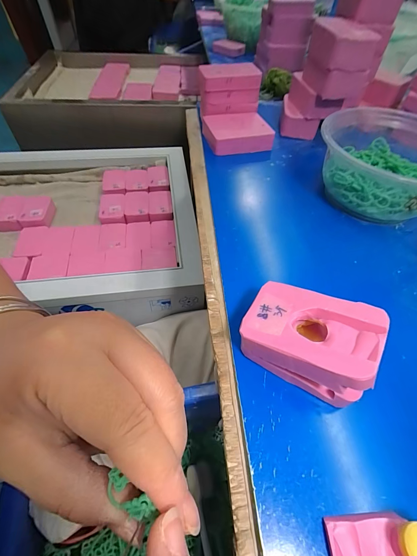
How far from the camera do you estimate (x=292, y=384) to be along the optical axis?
0.167m

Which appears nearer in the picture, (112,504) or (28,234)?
(112,504)

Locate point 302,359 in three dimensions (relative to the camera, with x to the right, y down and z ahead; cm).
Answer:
(4.7, 4.1, 13.7)

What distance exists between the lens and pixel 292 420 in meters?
0.155

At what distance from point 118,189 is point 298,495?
1.864 feet

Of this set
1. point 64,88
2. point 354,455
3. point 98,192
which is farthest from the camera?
point 64,88

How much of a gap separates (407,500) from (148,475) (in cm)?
13.5

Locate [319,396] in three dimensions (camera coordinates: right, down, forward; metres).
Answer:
(0.066, 0.070, 0.162)

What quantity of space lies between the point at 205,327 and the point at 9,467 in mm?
317

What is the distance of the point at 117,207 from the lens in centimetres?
52.2

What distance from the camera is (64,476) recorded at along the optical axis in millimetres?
97

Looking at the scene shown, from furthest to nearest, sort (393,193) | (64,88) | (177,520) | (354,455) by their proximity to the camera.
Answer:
(64,88) > (393,193) > (354,455) > (177,520)

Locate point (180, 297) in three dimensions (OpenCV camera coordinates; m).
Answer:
(-0.045, 0.031, 0.431)

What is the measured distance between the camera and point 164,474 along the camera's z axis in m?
0.092

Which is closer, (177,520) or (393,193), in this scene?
(177,520)

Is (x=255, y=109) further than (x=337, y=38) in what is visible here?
Yes

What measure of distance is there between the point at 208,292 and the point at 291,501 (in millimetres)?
132

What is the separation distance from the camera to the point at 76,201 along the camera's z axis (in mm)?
570

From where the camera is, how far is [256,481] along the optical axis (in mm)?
138

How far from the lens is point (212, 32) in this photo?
72.8cm

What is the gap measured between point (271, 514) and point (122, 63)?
1087 mm

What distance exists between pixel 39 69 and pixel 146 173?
1.638 ft

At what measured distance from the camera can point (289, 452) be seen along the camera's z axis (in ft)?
0.478
